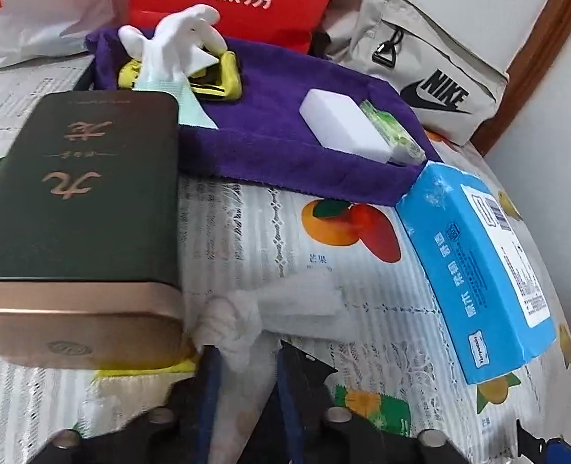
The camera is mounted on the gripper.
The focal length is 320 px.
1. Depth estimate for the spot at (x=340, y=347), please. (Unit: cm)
16.1 cm
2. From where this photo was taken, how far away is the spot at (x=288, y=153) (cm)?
19.5 cm
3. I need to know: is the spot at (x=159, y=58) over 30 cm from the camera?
No
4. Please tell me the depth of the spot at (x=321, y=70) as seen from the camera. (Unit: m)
0.351 m
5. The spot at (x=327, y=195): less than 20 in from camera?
Yes
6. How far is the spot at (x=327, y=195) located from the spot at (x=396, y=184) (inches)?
2.4 in
